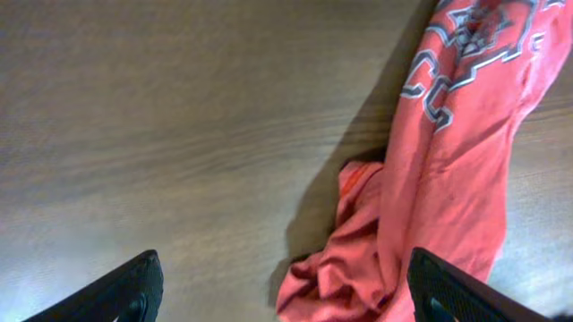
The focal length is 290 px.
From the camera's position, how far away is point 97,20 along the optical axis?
0.218 meters

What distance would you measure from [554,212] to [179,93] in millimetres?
504

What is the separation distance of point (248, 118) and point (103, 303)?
0.682 feet

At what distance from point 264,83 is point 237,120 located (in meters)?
0.041

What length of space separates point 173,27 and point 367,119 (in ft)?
0.643

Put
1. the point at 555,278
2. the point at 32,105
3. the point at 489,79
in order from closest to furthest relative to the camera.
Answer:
the point at 32,105 → the point at 489,79 → the point at 555,278

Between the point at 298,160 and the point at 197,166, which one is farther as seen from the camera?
the point at 298,160

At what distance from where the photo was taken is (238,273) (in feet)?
0.914

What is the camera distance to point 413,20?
0.295m

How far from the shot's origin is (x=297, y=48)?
26.5 centimetres

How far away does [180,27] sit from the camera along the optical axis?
23.5cm

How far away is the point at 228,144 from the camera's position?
259 millimetres

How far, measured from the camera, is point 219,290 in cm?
27.6

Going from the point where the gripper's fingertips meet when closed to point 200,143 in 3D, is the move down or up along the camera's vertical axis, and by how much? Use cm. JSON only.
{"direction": "up", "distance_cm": 5.0}

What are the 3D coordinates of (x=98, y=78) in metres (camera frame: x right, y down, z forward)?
(-0.147, -0.065, 0.223)

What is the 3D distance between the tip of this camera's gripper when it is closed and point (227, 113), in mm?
185

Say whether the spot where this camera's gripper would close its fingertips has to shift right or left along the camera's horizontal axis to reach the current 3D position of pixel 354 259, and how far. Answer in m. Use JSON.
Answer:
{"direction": "right", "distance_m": 0.061}

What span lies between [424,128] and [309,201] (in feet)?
0.424

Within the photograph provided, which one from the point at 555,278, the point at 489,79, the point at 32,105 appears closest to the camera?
the point at 32,105

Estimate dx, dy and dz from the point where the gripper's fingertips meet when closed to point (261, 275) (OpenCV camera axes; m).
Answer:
(-0.024, 0.078, 0.191)

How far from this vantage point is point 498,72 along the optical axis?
272mm

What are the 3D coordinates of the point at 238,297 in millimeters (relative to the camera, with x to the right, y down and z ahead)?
(-47, 132, 282)

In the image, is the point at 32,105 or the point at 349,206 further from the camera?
the point at 349,206

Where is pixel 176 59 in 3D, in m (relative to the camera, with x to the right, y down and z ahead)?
(-0.091, -0.084, 0.238)

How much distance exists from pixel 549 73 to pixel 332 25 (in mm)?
265

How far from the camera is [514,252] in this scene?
1.273ft

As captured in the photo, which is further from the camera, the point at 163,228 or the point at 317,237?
the point at 317,237
